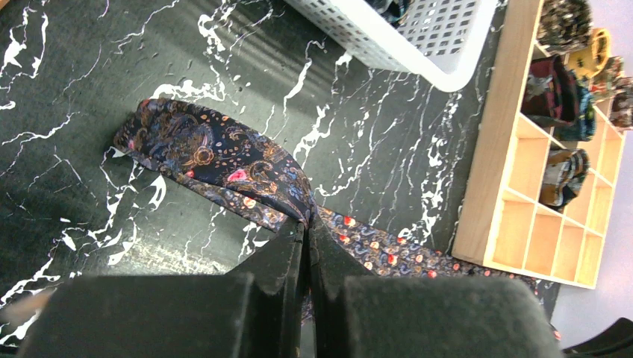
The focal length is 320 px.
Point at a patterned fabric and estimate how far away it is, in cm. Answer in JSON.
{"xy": [568, 162], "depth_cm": 50.2}
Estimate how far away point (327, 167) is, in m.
0.35
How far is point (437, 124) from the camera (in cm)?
43.7
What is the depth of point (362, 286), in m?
0.03
